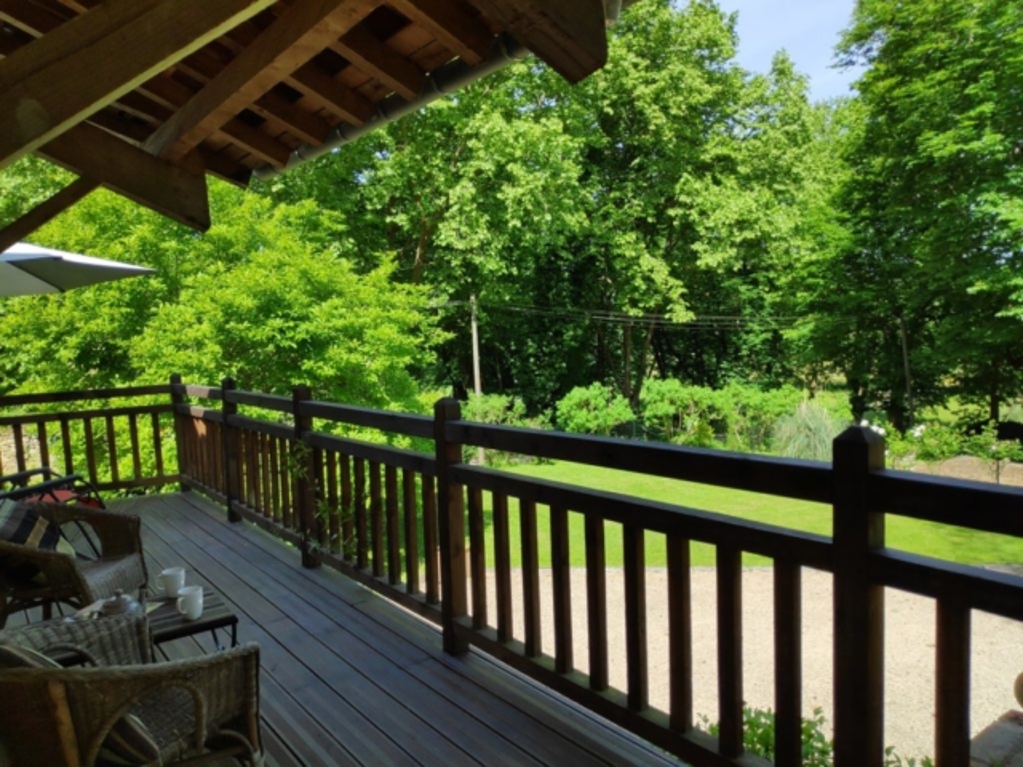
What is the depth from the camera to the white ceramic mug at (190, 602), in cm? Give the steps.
Opposite edges: (191, 585), (191, 620)
Real span across the view ≈ 11.5 cm
Span in pixels = 620 - 585 = 35 px
Focal length ≈ 690 px
Distance from the camera = focal length × real span / span in pixels = 690 × 11.5 / 35 = 226.7 cm
